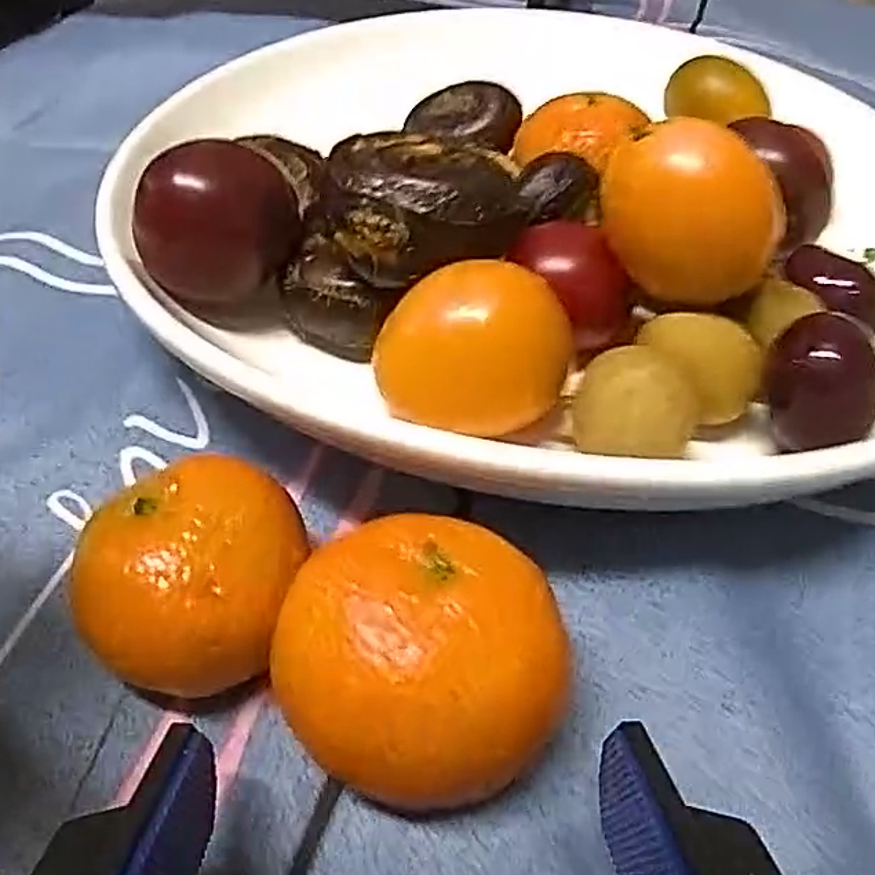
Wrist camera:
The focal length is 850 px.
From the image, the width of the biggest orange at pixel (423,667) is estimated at 4.3cm.
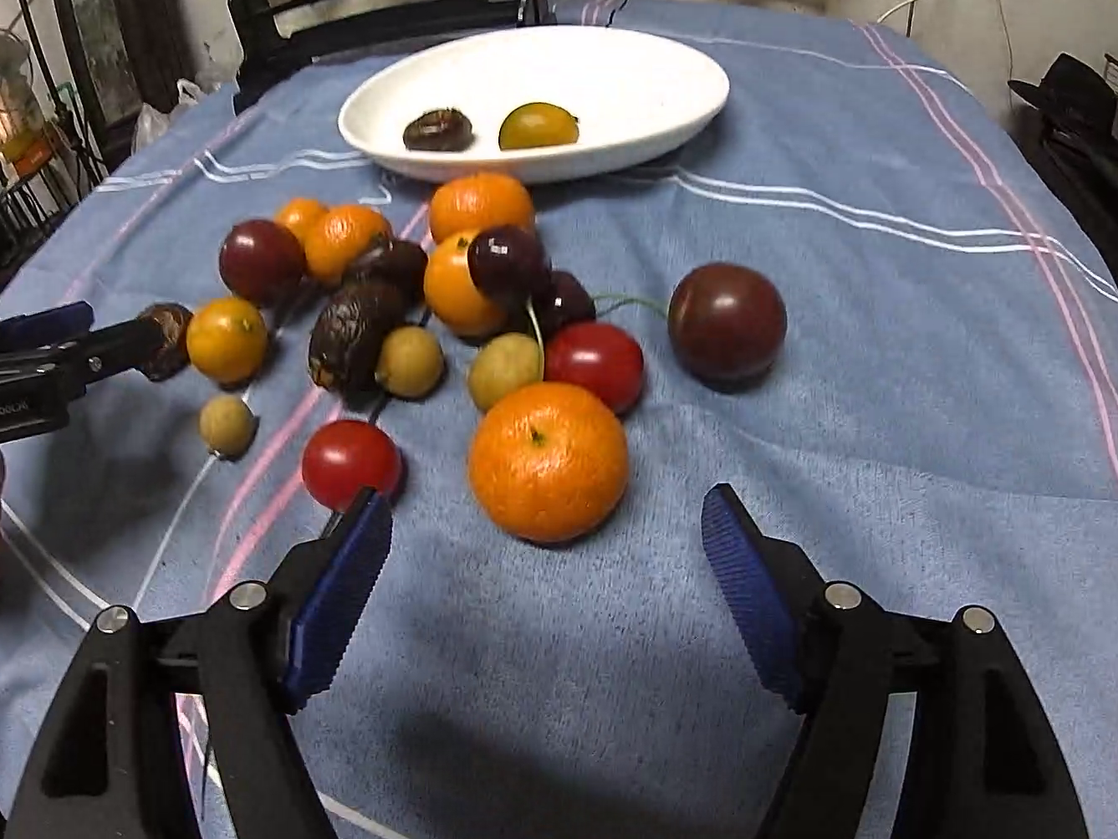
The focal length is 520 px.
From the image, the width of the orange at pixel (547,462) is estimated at 4.2cm.
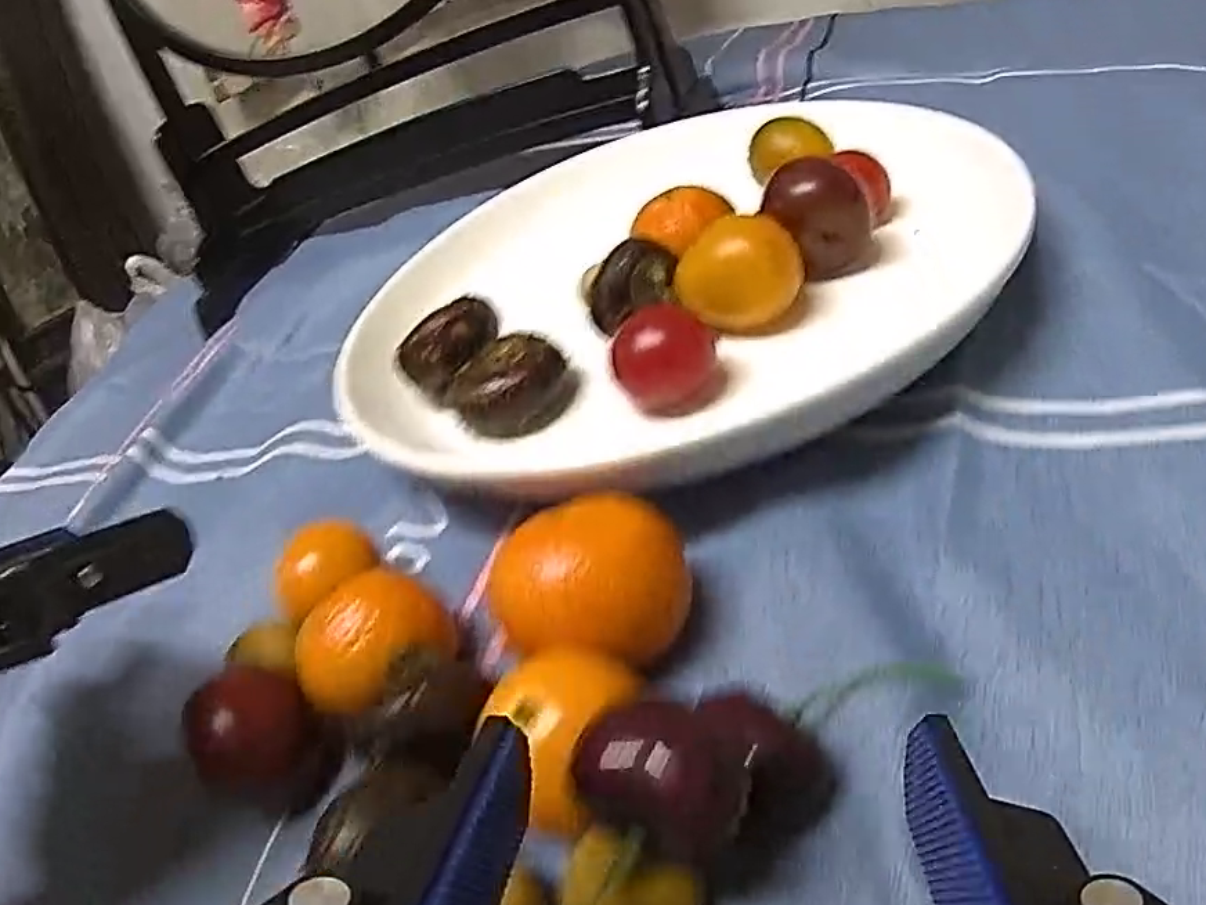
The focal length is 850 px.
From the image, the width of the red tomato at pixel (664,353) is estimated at 3.1cm.
